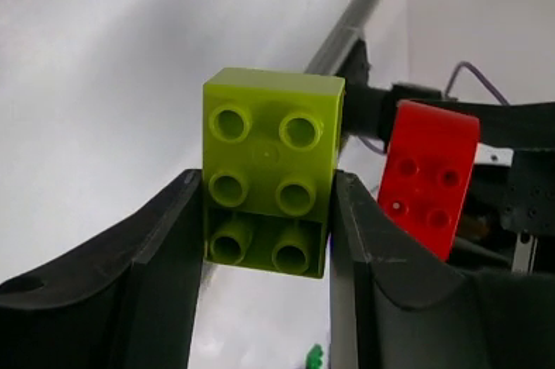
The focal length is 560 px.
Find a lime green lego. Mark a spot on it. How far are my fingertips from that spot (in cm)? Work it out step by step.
Where the fingertips would meet: at (257, 185), depth ~ 14.9 cm
Lime green lego: at (272, 121), depth ~ 13.3 cm
Ahead = object depth - fingertip depth = 13.3 - 14.9 = -1.6 cm
Right of the fingertips ~ 0.4 cm
Down from the fingertips ~ -1.7 cm
Straight-line distance = sqrt(ahead**2 + right**2 + down**2) = sqrt((-1.6)**2 + 0.4**2 + (-1.7)**2) = 2.4 cm
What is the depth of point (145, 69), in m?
0.36
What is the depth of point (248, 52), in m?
0.48
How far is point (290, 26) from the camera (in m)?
0.54
